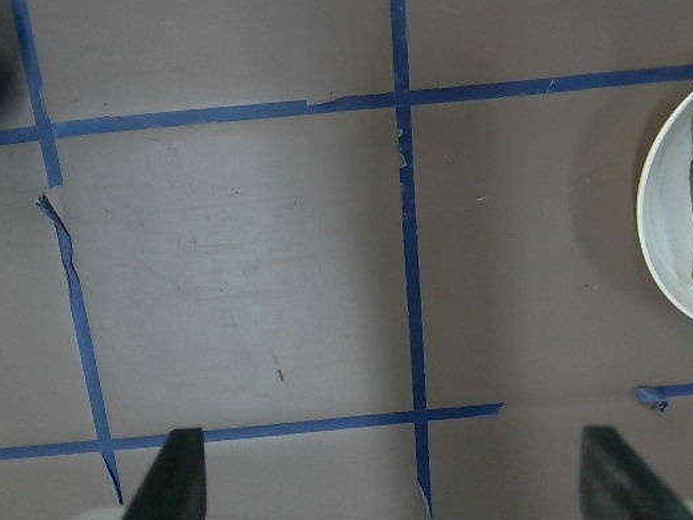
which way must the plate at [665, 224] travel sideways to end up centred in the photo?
left
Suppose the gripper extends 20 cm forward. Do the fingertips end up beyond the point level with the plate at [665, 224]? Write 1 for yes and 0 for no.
0
